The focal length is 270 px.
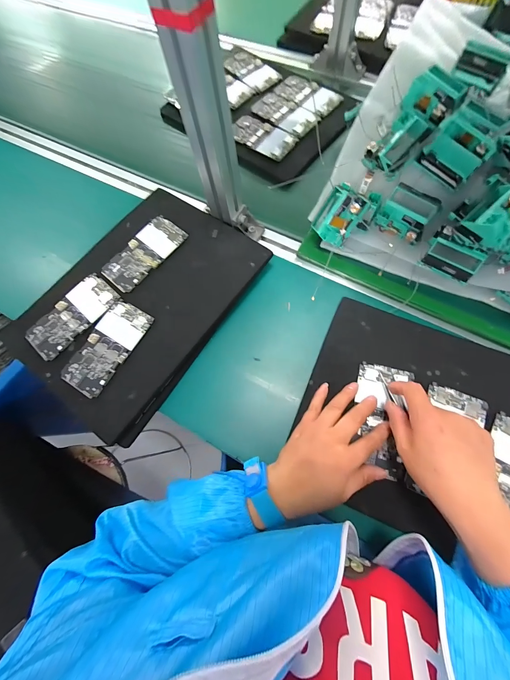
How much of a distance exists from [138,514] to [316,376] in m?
0.266

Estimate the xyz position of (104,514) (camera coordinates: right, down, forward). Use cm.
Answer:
(-17.6, 20.5, 31.6)

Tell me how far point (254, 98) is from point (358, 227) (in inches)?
15.89

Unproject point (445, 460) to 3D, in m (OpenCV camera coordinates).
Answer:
(0.170, 0.107, 0.240)

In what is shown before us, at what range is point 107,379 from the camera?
358mm

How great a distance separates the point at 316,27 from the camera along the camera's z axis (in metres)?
0.571

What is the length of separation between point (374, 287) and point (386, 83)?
0.968ft

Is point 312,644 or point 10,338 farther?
point 10,338

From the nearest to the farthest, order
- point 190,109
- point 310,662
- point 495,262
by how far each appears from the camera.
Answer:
point 310,662 < point 190,109 < point 495,262

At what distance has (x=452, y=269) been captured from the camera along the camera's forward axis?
35.0 cm

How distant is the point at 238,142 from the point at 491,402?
0.588 m

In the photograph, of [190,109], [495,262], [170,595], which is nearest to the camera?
[170,595]

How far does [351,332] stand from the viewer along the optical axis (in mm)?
369

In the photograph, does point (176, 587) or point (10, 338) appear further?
point (10, 338)

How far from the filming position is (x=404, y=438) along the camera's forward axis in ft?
0.924

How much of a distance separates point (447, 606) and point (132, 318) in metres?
0.415

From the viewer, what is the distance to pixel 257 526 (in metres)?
0.274

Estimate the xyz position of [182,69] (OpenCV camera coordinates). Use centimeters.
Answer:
(-6.8, -25.2, 25.1)

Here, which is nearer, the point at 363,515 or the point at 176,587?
the point at 176,587

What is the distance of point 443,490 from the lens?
23.7 cm

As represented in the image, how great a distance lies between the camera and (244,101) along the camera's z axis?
1.827 feet

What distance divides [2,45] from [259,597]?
1609mm

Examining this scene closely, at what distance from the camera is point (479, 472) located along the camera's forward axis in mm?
232
